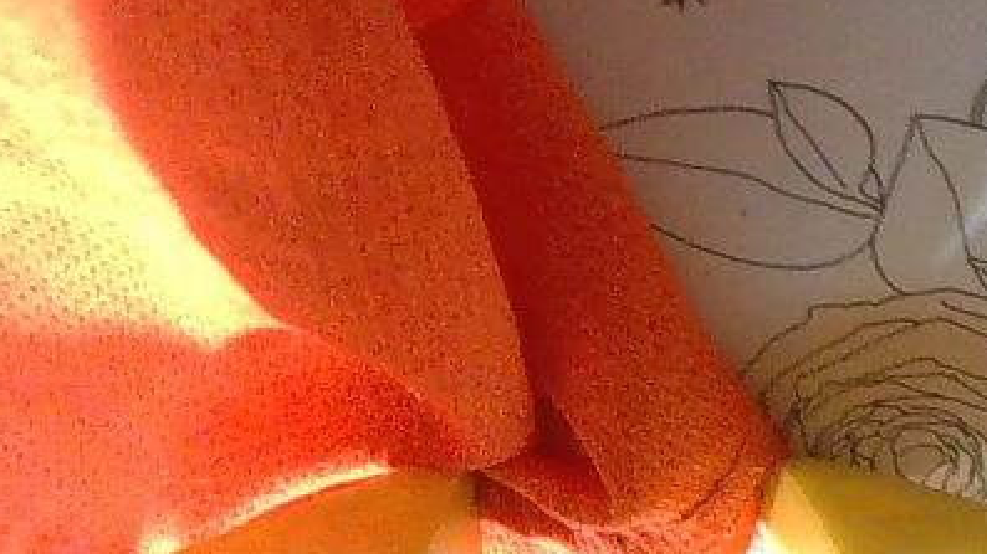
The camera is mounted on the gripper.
<question>in my own camera frame should I move up or down so I'm pointing straight at the cloth at [222, 209]
(A) up (B) down</question>
<answer>A</answer>
<question>What's the depth of the cloth at [222, 209] in this frame?
(A) 7 cm (B) 5 cm</question>
<answer>A</answer>
<question>In this wrist-cam shot, is the cloth at [222, 209] on the left or the right side of the fingers?
(A) left (B) right</question>
<answer>A</answer>
